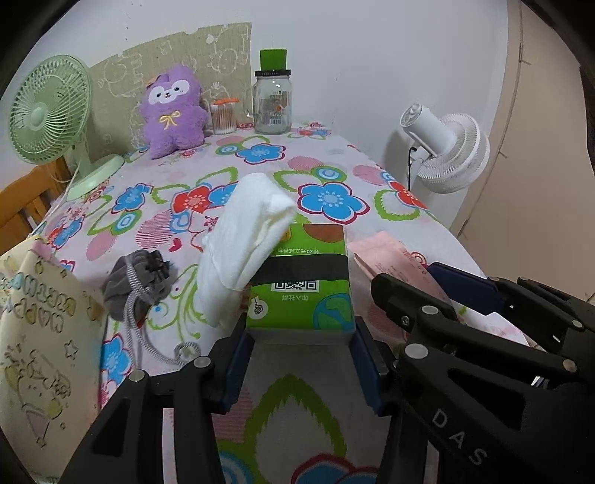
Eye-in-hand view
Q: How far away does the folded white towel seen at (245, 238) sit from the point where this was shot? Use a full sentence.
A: From the lens, the folded white towel seen at (245, 238) is about 10.1 cm away.
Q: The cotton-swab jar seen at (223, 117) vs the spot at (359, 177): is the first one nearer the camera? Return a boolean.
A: false
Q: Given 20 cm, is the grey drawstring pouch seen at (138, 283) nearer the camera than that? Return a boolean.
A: true
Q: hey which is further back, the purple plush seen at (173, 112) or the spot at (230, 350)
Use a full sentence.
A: In terms of distance to the camera, between the purple plush seen at (173, 112) and the spot at (230, 350) the larger belongs to the purple plush seen at (173, 112).
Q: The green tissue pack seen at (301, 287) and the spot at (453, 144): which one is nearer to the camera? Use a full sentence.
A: Of the green tissue pack seen at (301, 287) and the spot at (453, 144), nearest the camera position is the green tissue pack seen at (301, 287).
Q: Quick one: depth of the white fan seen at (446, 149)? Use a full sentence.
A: The white fan seen at (446, 149) is at a depth of 50.3 cm.
